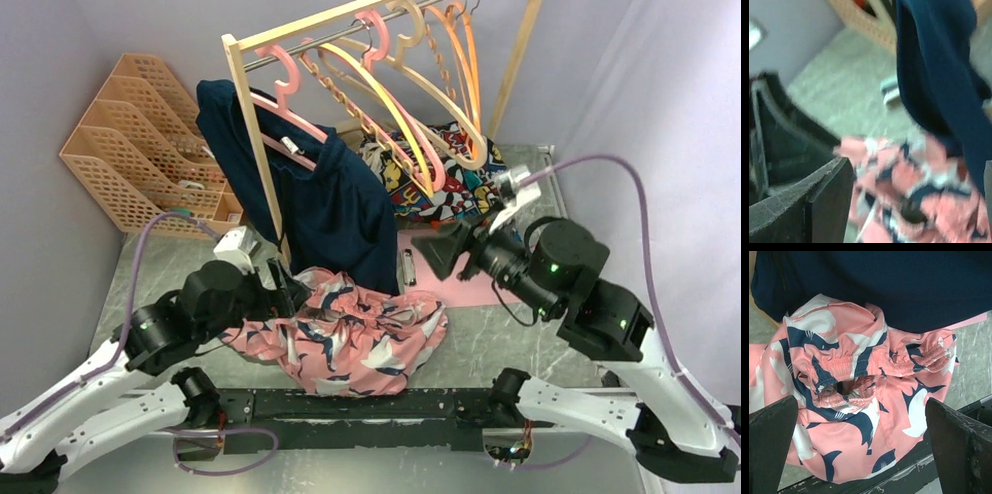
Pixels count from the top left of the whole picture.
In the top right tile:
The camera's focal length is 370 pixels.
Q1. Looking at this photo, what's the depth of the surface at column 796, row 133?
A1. 37.2 cm

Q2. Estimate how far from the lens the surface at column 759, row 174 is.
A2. 36.5 cm

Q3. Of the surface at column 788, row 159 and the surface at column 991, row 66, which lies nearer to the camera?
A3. The surface at column 788, row 159

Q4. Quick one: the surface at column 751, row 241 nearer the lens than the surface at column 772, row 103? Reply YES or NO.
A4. YES

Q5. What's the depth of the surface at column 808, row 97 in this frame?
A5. 84.3 cm

